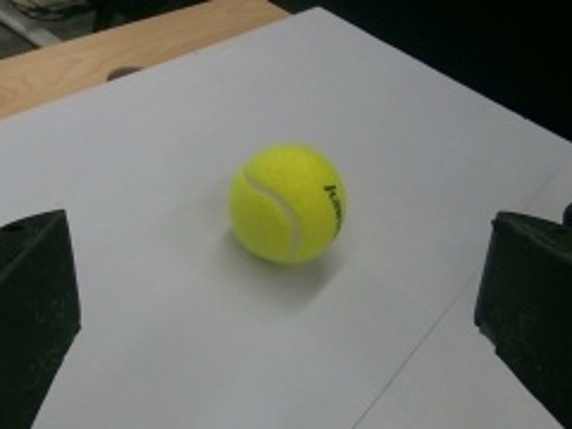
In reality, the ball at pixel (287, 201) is 2.4 in wide.
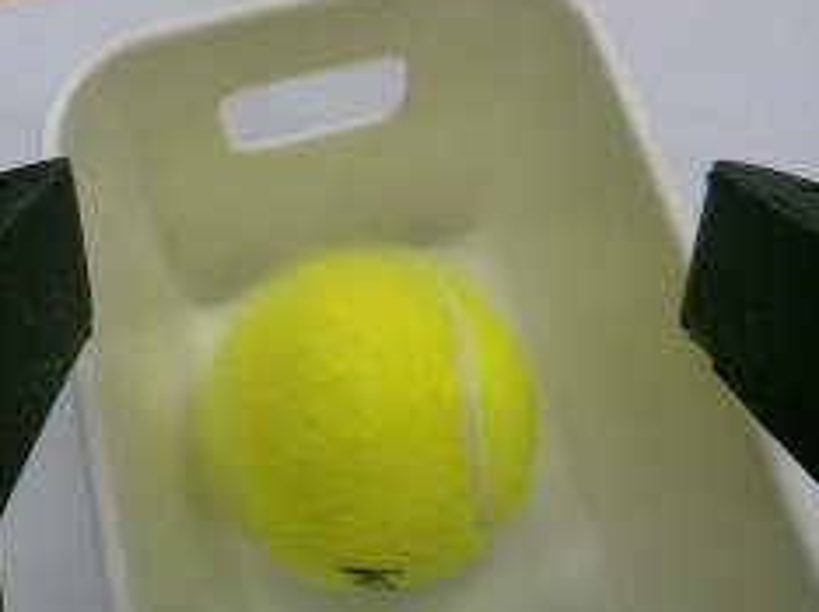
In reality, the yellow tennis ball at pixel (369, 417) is 2.7 in wide.
